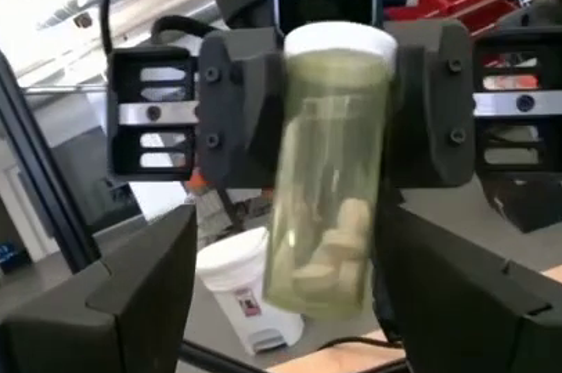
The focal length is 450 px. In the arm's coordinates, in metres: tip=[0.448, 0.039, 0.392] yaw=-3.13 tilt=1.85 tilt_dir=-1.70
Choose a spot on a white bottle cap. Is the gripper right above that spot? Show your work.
White bottle cap: at (324, 36)
Where the gripper would land: (284, 220)
Error right in the image ≈ 0.027 m
Error up in the image ≈ -0.001 m
Image right, in the arm's axes = (cos(yaw), sin(yaw)) = (cos(-3.13), sin(-3.13)) = (-1.000, -0.012)
Image up, in the arm's axes = (-sin(yaw), cos(yaw)) = (0.012, -1.000)
Move = error right × image right + error up × image up = 0.027 × (-1.000, -0.012) + (-0.001) × (0.012, -1.000) = (-0.027, 0.001) m
Target = tip + move = (0.448, 0.039) + (-0.027, 0.001) = (0.421, 0.040) m
Length of the move = √((-0.027)² + 0.001²) = 0.027 m
Lined up (within 0.02 m)? 0.027 ≥ 0.02, so no
